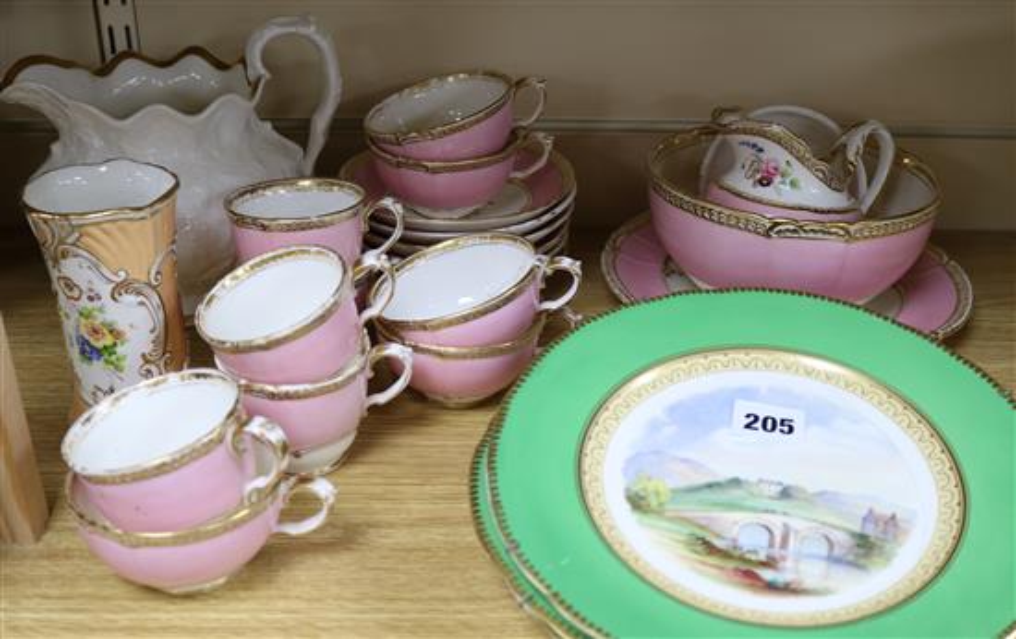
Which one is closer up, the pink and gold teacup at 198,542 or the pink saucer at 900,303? the pink and gold teacup
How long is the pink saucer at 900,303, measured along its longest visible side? 21.0 cm
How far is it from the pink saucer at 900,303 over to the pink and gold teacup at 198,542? 41.9 cm
